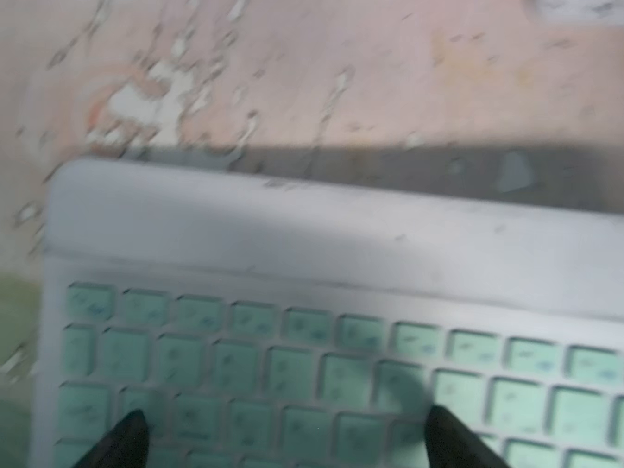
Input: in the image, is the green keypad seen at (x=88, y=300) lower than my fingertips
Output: No.
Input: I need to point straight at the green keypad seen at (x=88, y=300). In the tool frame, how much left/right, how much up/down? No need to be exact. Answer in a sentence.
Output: Aligning the claw with the green keypad seen at (x=88, y=300) in gripper coordinates takes 6 cm to the left and 3 cm up.
